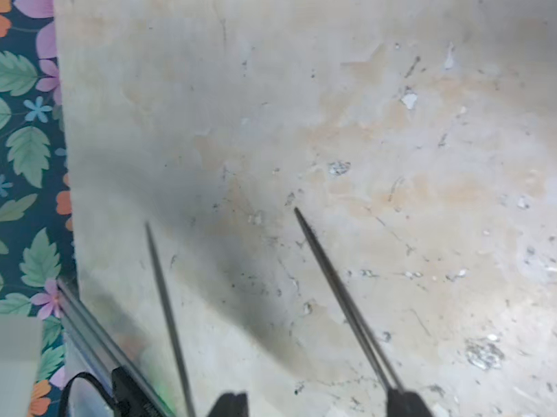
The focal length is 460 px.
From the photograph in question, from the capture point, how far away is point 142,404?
467 mm

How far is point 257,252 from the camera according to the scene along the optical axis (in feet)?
0.96

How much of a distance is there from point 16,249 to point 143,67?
0.39 m

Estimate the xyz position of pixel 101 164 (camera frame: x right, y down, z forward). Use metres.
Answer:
(-0.176, -0.043, 0.472)

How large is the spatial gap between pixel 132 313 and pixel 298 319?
25.2 centimetres

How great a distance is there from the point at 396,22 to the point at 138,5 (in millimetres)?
244

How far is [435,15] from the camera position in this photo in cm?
17.2

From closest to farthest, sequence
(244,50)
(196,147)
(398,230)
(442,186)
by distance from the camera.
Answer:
(442,186) < (398,230) < (244,50) < (196,147)

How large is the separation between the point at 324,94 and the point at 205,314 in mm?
197

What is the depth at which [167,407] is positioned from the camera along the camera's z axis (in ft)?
1.45

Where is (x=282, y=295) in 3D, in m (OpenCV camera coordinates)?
(0.004, 0.047, 0.280)

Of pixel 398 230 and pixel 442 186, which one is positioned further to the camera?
pixel 398 230

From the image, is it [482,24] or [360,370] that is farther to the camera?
[360,370]

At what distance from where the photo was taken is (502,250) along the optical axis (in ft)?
0.56

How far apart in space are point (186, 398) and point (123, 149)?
0.21m

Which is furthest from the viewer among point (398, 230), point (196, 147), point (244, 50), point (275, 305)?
point (196, 147)

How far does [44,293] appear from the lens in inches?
26.59

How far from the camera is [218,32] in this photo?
28.1cm

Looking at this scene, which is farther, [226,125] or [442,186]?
[226,125]

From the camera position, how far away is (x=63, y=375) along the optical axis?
71.1cm

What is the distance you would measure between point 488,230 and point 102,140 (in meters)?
0.39

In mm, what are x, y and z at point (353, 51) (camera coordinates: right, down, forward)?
(35, -68, 205)

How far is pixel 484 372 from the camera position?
0.618ft
